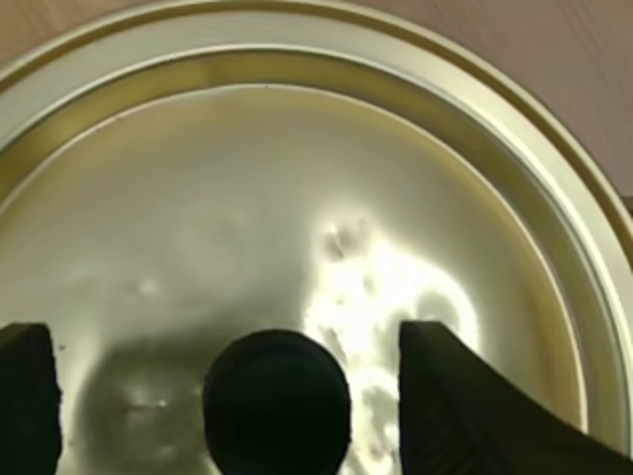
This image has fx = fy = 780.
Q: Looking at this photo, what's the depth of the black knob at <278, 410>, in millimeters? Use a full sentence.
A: The z-distance from the camera to the black knob at <278, 410> is 141 millimeters.
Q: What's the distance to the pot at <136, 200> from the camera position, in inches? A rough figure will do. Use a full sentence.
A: The depth of the pot at <136, 200> is 6 inches.
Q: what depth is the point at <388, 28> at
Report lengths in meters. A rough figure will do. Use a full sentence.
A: Looking through the camera, the point at <388, 28> is about 0.17 meters away.
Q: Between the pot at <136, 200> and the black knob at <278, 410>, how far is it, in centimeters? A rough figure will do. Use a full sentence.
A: As the crow flies, the black knob at <278, 410> to the pot at <136, 200> is 5 centimeters.
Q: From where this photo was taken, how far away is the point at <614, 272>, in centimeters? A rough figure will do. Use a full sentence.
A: The distance between the lens and the point at <614, 272> is 16 centimeters.
